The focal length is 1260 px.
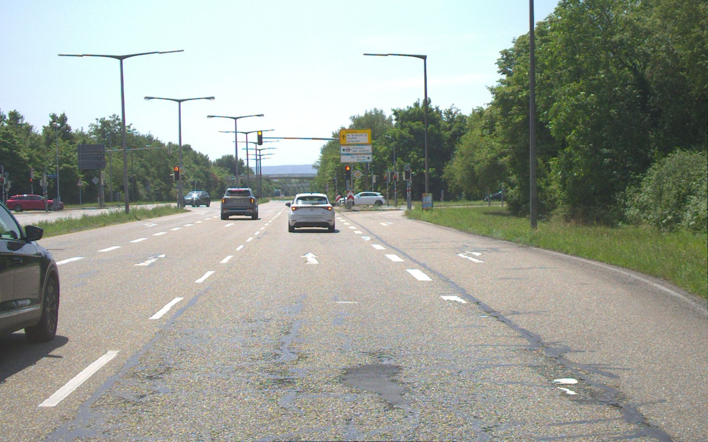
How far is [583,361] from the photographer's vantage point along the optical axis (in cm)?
1097

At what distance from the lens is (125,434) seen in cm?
782

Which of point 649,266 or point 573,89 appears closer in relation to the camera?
point 649,266

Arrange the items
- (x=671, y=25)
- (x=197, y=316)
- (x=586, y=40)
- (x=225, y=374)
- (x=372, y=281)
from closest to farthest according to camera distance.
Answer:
1. (x=225, y=374)
2. (x=197, y=316)
3. (x=372, y=281)
4. (x=671, y=25)
5. (x=586, y=40)

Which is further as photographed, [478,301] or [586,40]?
[586,40]

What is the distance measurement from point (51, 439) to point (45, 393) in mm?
1664

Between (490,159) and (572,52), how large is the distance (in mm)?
17655

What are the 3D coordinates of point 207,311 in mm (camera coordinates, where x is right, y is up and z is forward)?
(-1745, -1147, 15280)

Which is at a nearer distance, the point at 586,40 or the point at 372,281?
the point at 372,281

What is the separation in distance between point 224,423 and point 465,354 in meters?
3.79

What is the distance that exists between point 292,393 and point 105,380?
1.62 m

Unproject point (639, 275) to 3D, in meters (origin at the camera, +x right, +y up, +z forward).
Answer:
(4.84, -0.98, 21.21)

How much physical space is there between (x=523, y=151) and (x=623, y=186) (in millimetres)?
11740

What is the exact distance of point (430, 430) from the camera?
8006 mm

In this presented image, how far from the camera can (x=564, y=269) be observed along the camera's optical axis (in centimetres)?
2280

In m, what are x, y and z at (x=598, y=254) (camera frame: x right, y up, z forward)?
(5.31, -0.80, 27.14)

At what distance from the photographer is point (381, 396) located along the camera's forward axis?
925 centimetres

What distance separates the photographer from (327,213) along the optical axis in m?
45.9

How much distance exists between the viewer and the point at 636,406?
8.82 meters

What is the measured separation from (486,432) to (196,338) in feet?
17.4

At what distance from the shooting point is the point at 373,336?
12.8 metres

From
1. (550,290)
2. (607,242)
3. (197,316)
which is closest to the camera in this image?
(197,316)

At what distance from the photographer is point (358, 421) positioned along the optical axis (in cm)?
828
